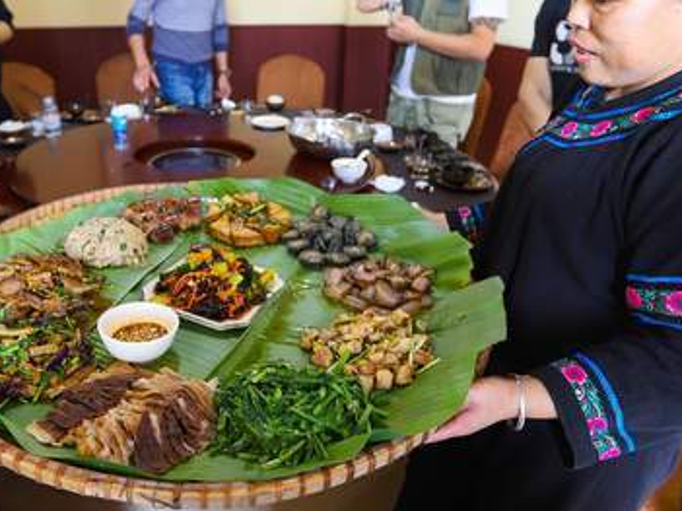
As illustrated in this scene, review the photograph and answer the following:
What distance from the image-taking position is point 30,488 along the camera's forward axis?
248 cm

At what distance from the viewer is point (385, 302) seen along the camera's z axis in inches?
68.4

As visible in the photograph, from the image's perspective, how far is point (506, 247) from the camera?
1.53 metres

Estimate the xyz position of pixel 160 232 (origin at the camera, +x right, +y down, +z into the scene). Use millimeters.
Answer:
(-664, -86, 2048)

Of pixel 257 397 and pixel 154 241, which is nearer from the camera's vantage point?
pixel 257 397

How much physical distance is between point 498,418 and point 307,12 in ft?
21.5

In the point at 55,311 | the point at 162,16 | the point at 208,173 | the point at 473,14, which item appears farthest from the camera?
the point at 162,16

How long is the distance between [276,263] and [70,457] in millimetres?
1026

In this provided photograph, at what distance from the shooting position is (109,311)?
1545 millimetres

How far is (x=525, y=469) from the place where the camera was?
1.59 meters

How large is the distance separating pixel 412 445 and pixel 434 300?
0.61m

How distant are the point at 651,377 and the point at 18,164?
2.80 metres

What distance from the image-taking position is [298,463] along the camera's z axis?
1202 millimetres

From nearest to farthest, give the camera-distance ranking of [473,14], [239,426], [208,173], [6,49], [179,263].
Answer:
[239,426], [179,263], [208,173], [473,14], [6,49]

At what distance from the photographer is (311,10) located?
6.90 metres

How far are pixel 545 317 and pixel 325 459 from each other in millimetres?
616

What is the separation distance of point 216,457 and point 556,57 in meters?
2.26

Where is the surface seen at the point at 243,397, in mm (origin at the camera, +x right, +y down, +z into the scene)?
(-224, 312, 1316)

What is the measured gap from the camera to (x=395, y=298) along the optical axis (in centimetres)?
175

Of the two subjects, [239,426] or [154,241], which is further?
[154,241]

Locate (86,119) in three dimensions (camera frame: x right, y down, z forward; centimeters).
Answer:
(-177, -94, 375)

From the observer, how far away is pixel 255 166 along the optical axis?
2.97 m

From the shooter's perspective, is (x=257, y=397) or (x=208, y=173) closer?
(x=257, y=397)
